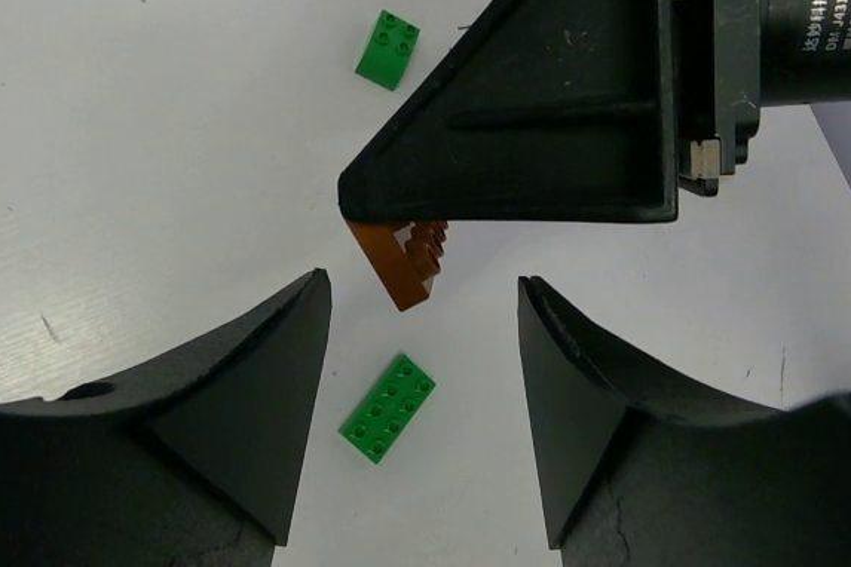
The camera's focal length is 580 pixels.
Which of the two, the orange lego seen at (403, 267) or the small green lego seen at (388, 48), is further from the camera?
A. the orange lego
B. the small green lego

B

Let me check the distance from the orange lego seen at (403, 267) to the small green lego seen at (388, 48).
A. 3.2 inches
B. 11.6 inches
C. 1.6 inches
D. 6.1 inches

B

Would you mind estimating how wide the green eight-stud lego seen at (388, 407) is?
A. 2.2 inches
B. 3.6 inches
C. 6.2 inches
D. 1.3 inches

D

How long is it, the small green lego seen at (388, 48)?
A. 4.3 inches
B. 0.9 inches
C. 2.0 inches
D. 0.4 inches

C

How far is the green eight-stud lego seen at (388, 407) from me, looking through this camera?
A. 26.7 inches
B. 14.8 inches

B

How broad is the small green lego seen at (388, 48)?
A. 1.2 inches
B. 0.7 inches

A

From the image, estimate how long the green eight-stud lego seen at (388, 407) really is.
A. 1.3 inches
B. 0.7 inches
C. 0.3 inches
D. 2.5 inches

D

